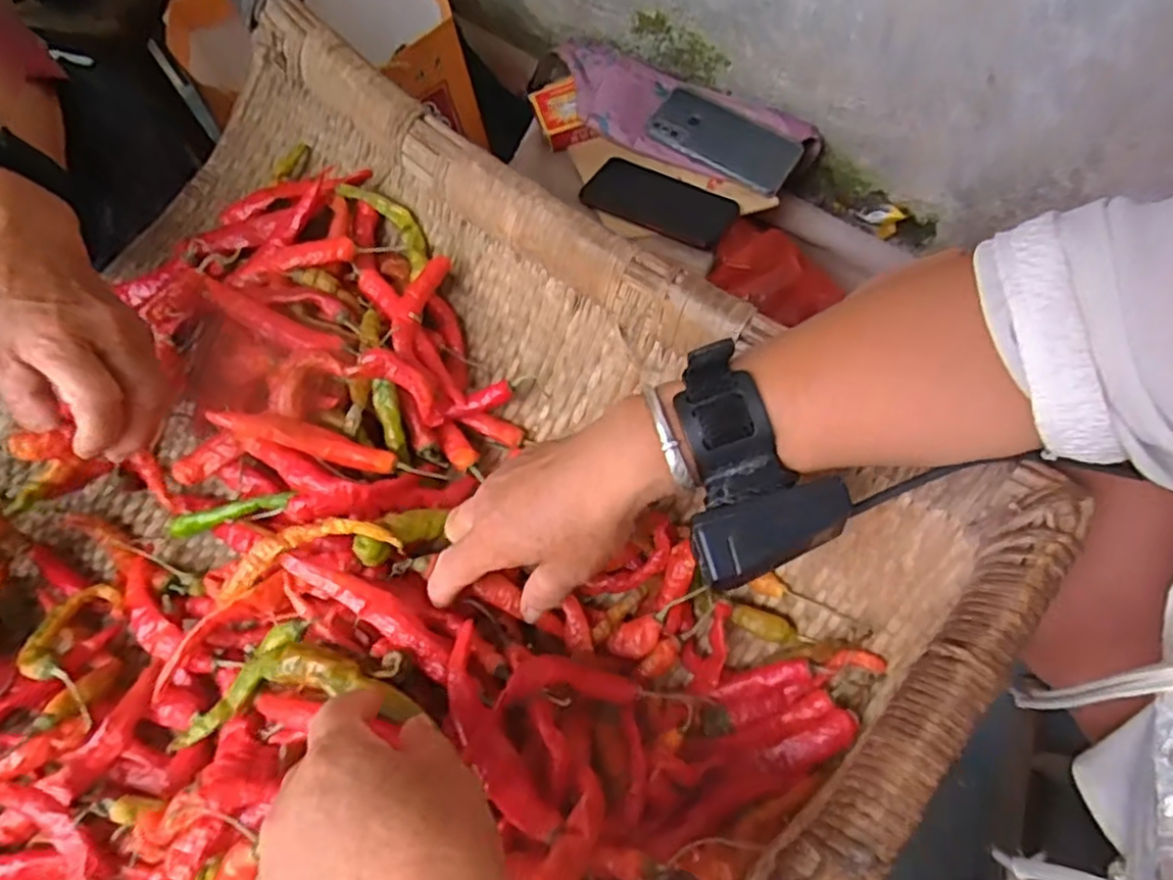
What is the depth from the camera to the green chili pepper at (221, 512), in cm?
41.6
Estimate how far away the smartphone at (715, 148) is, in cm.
79.1
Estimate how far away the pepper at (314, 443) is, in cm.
40.7
